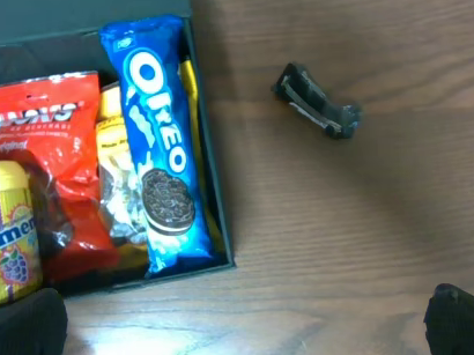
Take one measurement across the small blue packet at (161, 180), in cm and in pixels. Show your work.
Physical size ≈ 17.3 cm
Edges: (140, 21), (174, 272)
Size in pixels = √((174 − 140)² + (272 − 21)²) = 253 px
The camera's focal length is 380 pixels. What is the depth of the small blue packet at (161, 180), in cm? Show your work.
Depth = focal length × physical size / size in pixels = 380 × 17.3 / 253 = 26.0 cm
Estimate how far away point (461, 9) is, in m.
0.375
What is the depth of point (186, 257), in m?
0.243
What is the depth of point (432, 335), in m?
0.092
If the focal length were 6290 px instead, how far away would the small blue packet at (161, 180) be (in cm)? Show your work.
Depth = focal length × physical size / size in pixels = 6290 × 17.3 / 253 = 430.1 cm
